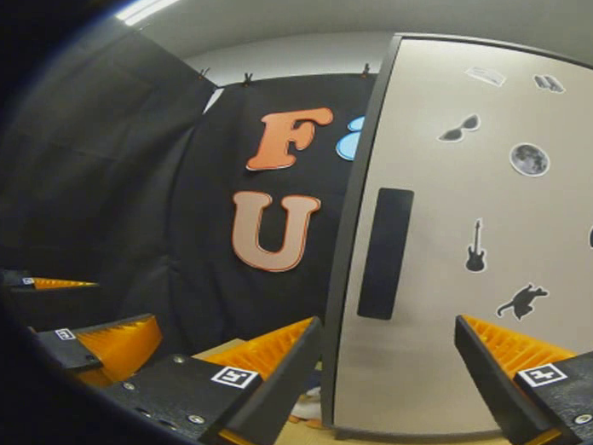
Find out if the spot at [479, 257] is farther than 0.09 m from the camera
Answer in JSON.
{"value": true}

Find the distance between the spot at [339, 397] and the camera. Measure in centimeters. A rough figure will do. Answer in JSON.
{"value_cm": 24}

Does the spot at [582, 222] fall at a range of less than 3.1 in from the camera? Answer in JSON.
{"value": false}

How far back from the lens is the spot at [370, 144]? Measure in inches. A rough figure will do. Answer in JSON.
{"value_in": 11}

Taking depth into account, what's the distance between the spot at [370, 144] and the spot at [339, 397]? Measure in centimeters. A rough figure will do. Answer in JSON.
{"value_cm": 32}

